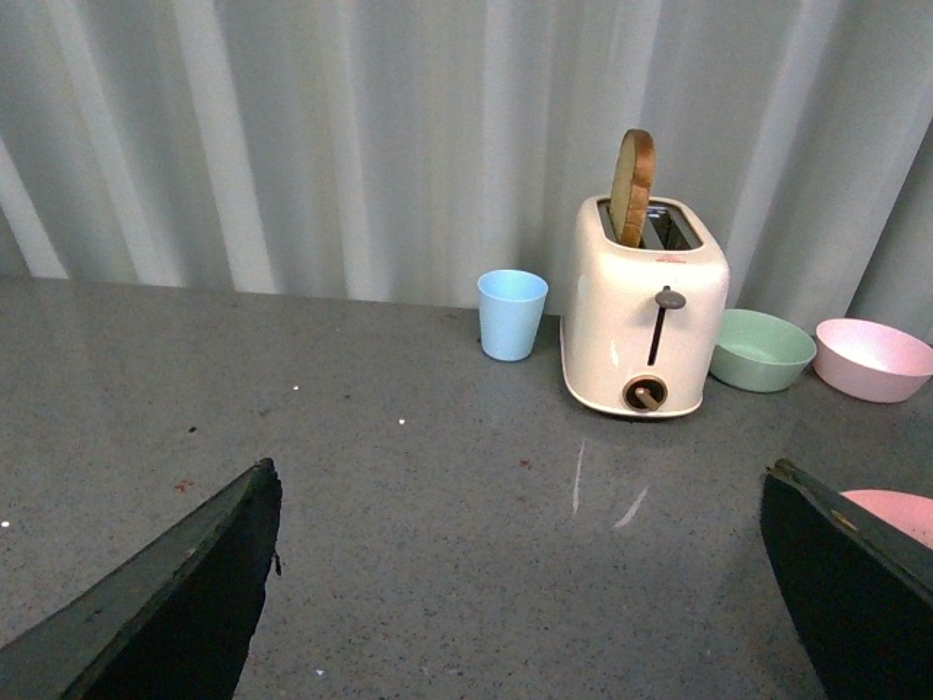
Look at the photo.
how far left or right do the fingers have to go to be in line with the toaster
I need it in cm.
14.2 centimeters to the right
gripper pushed 19 centimeters where it points... still short of the toaster?
Yes
